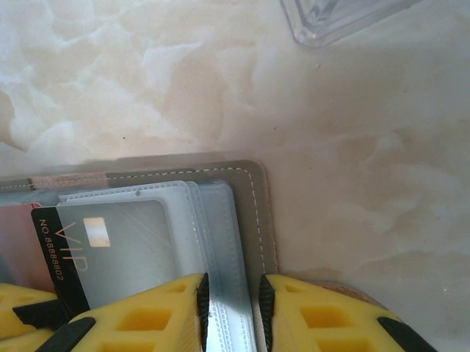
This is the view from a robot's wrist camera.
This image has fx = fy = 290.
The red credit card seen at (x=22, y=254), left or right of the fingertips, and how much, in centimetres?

left by 9.5

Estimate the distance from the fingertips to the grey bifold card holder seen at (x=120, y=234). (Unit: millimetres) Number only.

47

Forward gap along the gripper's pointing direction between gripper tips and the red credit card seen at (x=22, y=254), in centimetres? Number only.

3.1

